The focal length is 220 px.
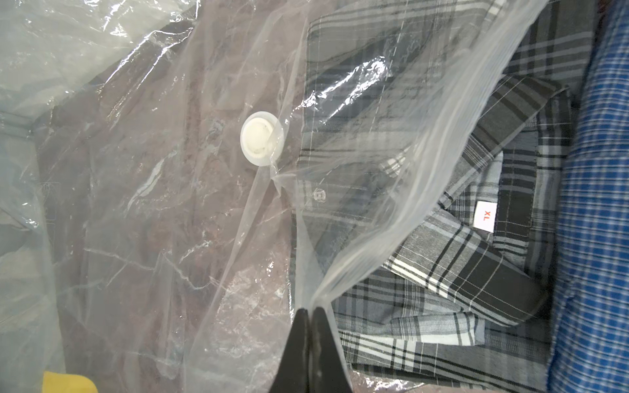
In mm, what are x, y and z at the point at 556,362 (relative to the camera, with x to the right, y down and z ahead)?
(160, 104, 145)

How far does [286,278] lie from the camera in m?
0.232

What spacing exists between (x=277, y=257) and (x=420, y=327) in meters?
0.142

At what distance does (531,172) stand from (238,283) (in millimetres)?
280

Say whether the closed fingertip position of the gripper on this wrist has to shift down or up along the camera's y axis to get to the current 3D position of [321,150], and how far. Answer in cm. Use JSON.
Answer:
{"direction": "up", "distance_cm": 8.8}

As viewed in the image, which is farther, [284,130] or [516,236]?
[284,130]

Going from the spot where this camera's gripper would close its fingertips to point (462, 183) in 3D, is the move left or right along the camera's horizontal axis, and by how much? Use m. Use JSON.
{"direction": "right", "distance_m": 0.112}

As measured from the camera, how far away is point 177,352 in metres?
0.267

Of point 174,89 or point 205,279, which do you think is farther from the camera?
point 174,89

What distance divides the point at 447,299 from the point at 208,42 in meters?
0.365

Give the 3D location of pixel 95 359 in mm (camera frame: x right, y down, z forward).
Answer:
(-305, 215, 306)

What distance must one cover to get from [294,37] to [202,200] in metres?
0.207

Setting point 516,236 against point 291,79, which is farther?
point 291,79

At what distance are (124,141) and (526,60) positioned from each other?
1.497 feet

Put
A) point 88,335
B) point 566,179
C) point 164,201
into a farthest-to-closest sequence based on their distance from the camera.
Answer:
point 88,335 → point 164,201 → point 566,179

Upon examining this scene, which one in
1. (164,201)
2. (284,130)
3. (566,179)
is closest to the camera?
(566,179)

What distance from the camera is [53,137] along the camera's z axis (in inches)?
14.15

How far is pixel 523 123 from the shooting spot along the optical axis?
0.513 ft

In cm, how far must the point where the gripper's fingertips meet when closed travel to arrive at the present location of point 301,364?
3.1

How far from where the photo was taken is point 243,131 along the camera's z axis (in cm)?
24.8

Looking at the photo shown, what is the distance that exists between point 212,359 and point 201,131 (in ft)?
0.833

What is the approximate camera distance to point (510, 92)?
0.162 metres

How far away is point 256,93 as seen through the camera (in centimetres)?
25.6

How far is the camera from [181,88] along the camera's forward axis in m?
0.289

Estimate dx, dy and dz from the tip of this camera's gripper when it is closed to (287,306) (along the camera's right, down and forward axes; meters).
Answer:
(-0.027, 0.059, 0.134)

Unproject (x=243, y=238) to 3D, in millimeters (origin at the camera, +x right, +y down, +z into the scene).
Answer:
(-80, 47, 251)

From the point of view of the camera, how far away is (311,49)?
0.218 meters
